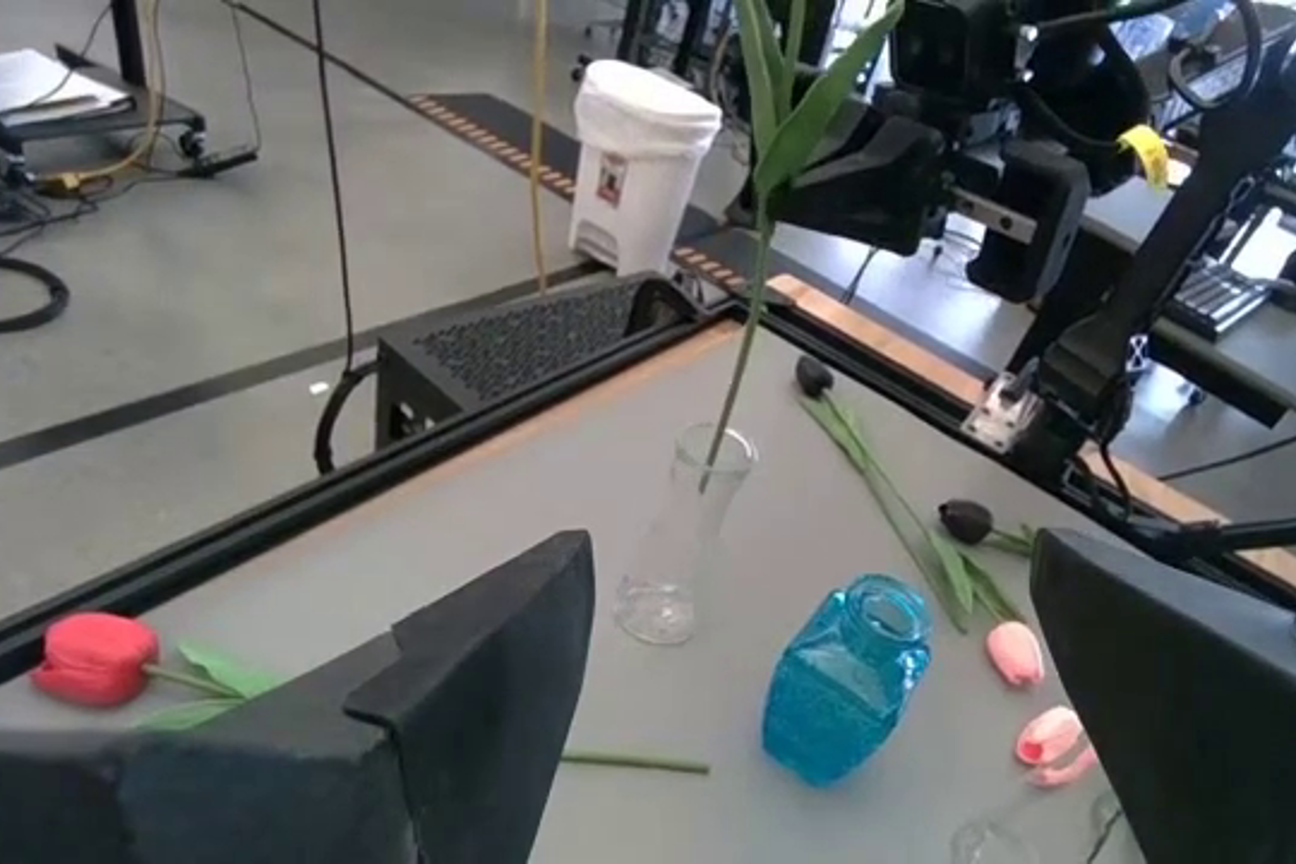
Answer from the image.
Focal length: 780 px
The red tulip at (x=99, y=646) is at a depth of 36.2 centimeters.
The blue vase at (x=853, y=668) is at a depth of 38.8 centimeters.
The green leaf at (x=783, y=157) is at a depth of 30.9 centimeters.
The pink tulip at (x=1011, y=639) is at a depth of 56.3 centimeters.
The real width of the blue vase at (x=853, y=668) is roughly 6.4 centimeters.
